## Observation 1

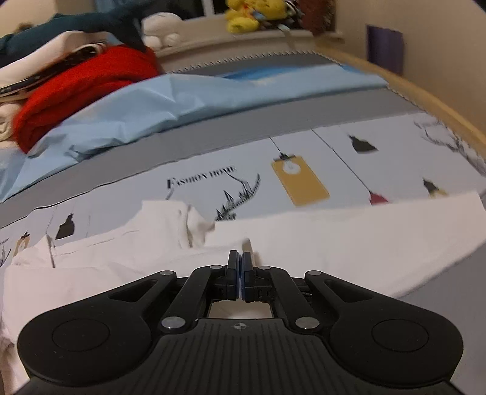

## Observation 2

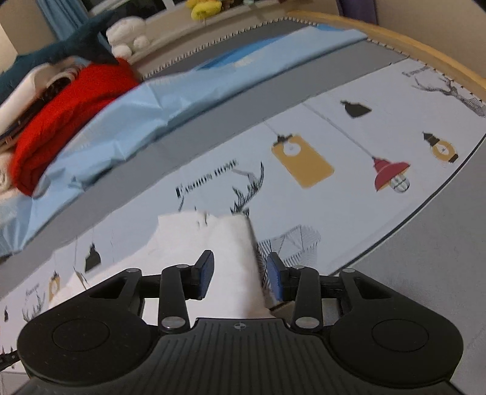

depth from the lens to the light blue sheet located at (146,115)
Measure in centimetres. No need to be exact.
51
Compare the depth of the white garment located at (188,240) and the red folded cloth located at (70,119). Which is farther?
red folded cloth
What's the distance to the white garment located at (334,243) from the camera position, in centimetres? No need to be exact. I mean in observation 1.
27
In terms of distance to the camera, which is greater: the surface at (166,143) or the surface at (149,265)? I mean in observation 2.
surface at (166,143)
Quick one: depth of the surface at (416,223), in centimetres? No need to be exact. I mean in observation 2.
23
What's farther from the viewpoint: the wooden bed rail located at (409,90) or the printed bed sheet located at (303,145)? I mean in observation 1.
wooden bed rail
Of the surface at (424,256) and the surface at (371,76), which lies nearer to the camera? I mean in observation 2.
surface at (424,256)
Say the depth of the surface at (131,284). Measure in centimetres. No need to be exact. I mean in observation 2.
8
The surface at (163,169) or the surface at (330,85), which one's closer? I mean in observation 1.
surface at (163,169)
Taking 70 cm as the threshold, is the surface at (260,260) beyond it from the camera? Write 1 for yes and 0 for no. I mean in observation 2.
0
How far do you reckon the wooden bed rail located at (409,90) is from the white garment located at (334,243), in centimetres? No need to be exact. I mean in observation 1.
67
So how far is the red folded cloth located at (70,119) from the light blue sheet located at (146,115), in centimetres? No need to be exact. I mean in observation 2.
25
